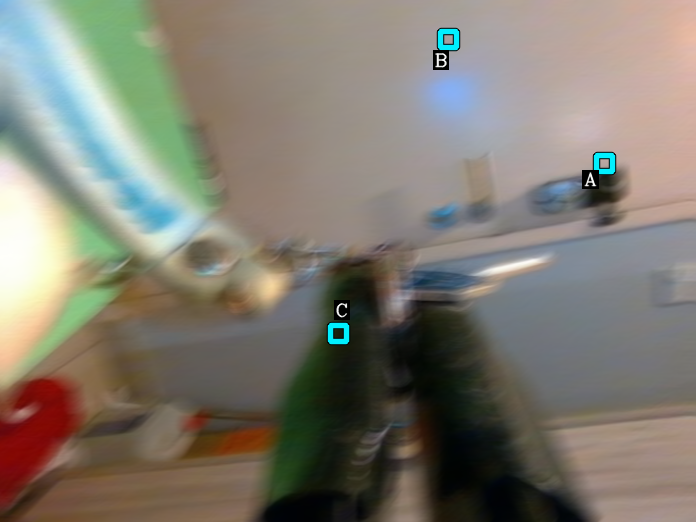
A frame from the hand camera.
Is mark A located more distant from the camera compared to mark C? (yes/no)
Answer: yes
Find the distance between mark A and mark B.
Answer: about 41.7 centimetres
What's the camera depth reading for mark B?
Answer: about 89.3 centimetres
